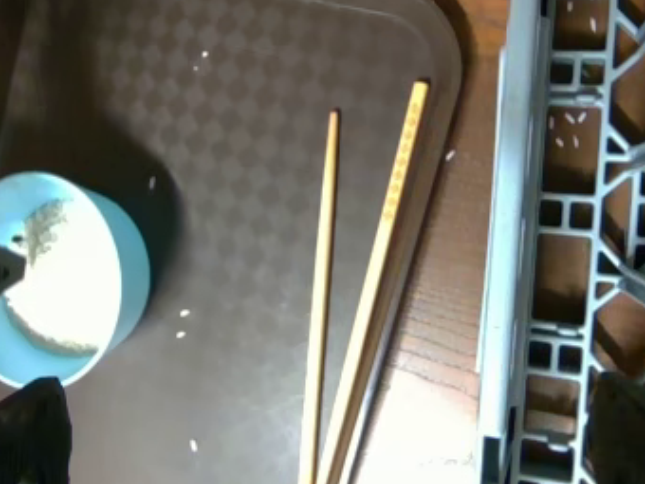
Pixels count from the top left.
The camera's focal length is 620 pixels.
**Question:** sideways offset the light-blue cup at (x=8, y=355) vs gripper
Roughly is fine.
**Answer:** About 8 in to the left.

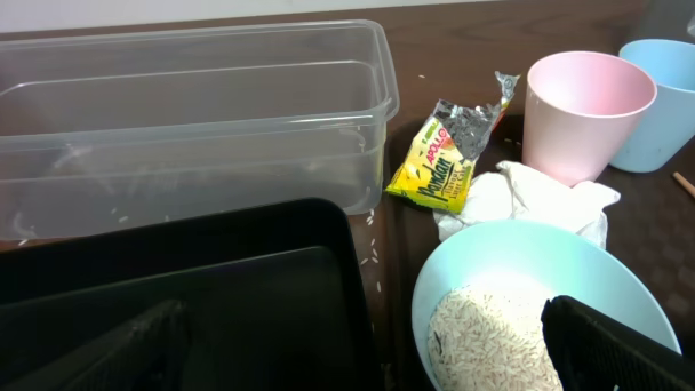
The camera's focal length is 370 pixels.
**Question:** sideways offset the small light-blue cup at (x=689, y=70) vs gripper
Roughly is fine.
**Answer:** About 10 in to the right.

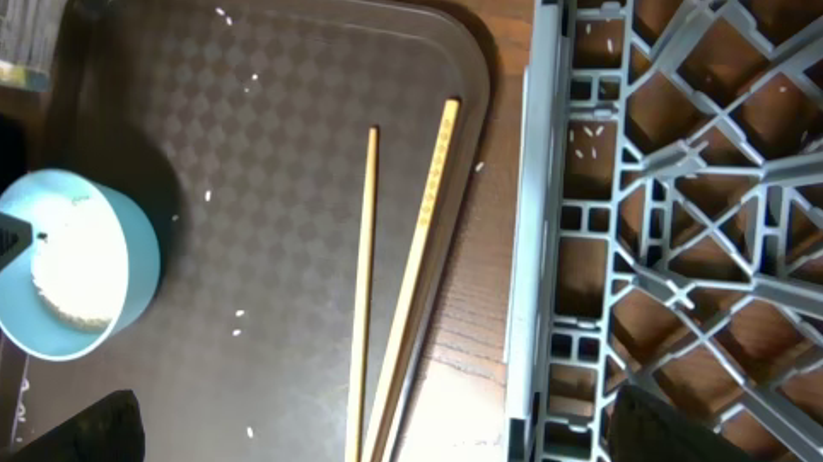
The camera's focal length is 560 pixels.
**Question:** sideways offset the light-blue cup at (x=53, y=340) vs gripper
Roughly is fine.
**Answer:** About 9 in to the left.

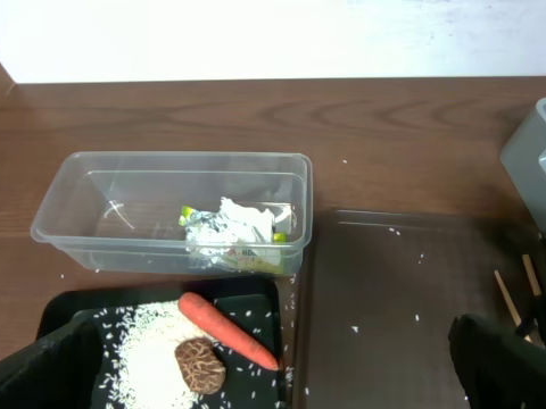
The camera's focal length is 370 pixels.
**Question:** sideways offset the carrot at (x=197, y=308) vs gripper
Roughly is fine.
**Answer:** About 4 in to the left.

